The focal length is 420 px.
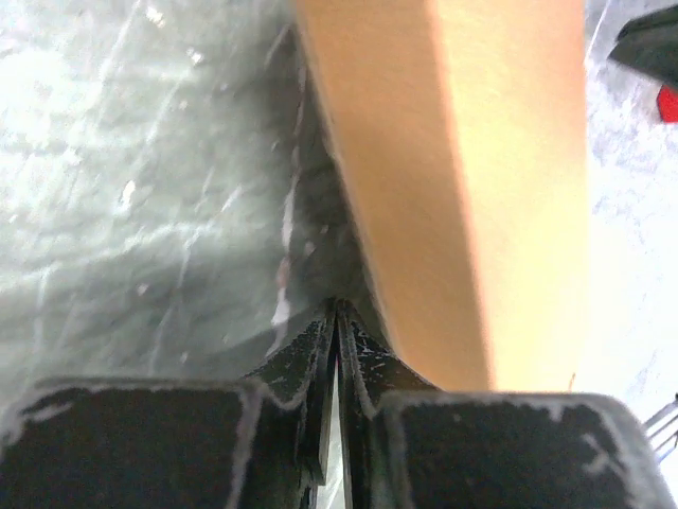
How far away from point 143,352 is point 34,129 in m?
0.062

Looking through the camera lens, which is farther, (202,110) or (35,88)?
(202,110)

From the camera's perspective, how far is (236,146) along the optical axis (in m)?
0.121

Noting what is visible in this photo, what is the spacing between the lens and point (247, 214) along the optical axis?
0.127 meters

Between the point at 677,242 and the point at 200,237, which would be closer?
the point at 200,237

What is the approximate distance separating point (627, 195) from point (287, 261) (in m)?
0.288

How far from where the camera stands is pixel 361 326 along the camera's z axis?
4.85 inches

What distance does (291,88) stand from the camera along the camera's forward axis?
12.8 centimetres

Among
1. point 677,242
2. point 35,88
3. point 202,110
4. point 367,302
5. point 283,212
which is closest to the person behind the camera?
point 35,88

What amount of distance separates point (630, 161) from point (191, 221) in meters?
0.315

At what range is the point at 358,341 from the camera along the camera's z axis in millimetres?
108

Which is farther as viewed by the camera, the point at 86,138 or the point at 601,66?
the point at 601,66

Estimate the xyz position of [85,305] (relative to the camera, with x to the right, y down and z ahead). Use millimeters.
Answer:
(-65, 12, 105)

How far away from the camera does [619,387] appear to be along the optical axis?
380mm

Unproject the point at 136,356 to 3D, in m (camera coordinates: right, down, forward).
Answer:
(-0.056, 0.028, 0.115)

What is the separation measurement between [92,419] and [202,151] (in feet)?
0.303

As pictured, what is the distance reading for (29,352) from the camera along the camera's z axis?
100mm

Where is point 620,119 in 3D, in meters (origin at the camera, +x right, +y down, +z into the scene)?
(0.187, -0.091, 0.272)

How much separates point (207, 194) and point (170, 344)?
0.045 metres

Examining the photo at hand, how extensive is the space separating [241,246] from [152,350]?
39mm

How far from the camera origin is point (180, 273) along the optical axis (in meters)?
0.118

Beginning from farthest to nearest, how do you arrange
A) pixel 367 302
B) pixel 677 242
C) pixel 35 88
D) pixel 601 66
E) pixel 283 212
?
1. pixel 677 242
2. pixel 601 66
3. pixel 367 302
4. pixel 283 212
5. pixel 35 88

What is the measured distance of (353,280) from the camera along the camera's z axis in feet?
0.518
